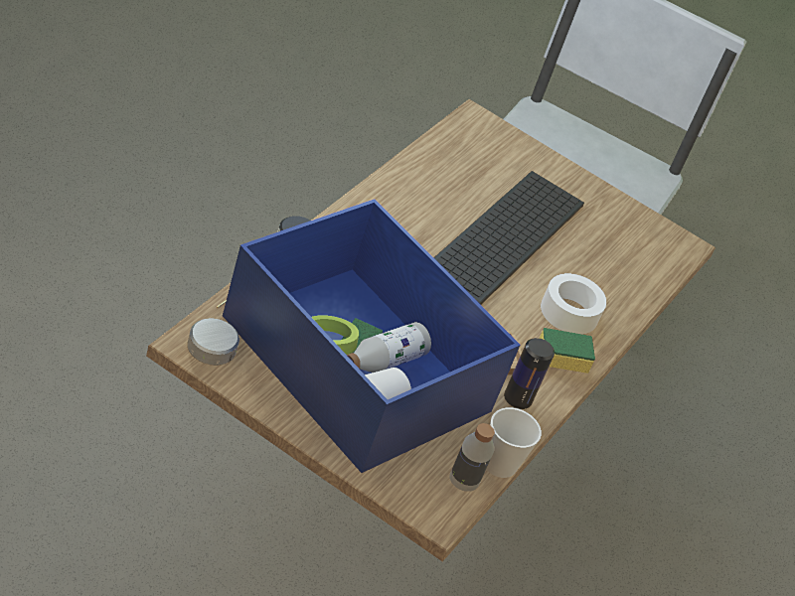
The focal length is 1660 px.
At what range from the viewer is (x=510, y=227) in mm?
3260

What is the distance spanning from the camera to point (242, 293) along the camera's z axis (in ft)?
9.288

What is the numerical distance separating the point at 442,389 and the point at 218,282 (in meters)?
1.381

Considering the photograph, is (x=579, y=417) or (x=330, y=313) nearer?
(x=330, y=313)

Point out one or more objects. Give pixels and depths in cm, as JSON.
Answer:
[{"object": "keyboard", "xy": [507, 234], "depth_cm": 324.2}]

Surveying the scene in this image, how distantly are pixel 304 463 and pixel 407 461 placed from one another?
0.173 meters

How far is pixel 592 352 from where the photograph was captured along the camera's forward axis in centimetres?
302.2

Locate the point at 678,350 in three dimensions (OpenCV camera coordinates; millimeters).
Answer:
(716, 133, 4233)

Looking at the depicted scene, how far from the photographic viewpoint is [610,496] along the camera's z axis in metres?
3.802

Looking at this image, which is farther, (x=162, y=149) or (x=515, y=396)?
(x=162, y=149)

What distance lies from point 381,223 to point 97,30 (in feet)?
6.245

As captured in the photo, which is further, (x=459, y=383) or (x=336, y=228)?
(x=336, y=228)

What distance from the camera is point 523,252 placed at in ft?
10.547

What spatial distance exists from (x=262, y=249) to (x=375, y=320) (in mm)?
275

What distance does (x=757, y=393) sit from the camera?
164.94 inches

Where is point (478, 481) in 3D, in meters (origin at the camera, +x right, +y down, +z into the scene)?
(0.134, 0.303, 2.744)

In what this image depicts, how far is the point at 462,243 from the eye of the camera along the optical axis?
3187 mm

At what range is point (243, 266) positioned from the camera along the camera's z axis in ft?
9.198
